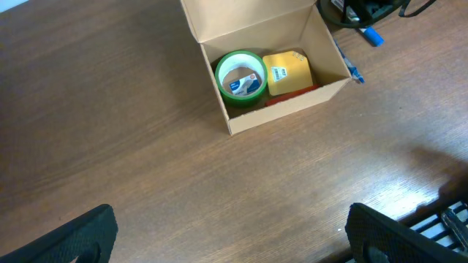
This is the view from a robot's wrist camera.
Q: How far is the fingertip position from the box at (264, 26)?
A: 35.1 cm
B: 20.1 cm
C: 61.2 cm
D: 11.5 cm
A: A
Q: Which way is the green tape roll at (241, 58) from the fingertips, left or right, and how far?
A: 1.2 cm to the right
